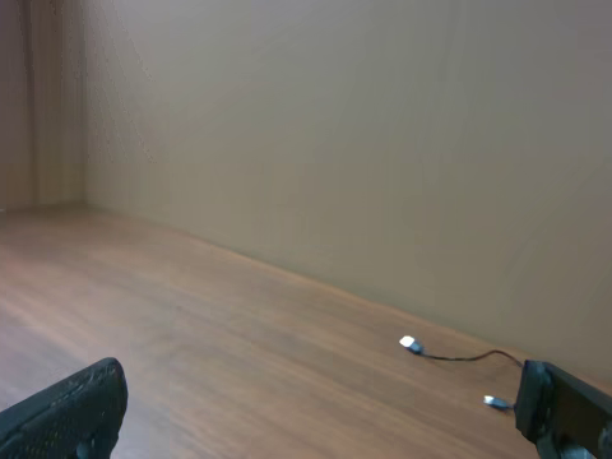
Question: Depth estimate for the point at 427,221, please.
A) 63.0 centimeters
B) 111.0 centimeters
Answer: A

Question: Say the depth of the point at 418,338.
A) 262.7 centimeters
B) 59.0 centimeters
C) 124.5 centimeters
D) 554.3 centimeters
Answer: B

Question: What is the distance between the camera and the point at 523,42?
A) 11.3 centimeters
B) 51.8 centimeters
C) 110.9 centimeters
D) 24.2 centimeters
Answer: B

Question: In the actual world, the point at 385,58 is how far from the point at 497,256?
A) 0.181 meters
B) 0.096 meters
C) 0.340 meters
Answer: C

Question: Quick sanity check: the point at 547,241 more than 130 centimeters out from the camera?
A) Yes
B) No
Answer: B

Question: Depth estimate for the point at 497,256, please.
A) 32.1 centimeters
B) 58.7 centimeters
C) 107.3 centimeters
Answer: B

